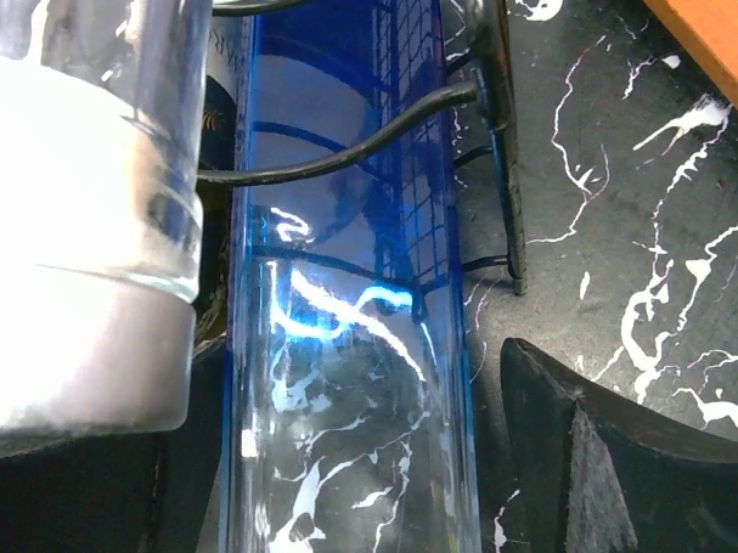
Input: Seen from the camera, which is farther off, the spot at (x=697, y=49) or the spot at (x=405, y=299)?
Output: spot at (x=697, y=49)
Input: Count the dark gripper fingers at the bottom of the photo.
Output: Two
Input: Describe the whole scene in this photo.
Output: A shiny, transparent blue glass object lies in the middle, beside a black metal wire rack on a dark surface with white marble-like veins. A clear and whitish object fills the left side, and an orange-brown edge shows in the top right corner. Two dark gripper fingers reach in from the bottom.
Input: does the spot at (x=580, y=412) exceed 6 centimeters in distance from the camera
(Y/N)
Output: Y.
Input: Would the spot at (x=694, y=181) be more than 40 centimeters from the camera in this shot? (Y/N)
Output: N.
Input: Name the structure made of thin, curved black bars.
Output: A metal wire rack
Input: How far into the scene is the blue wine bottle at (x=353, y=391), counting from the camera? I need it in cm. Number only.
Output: 14.5
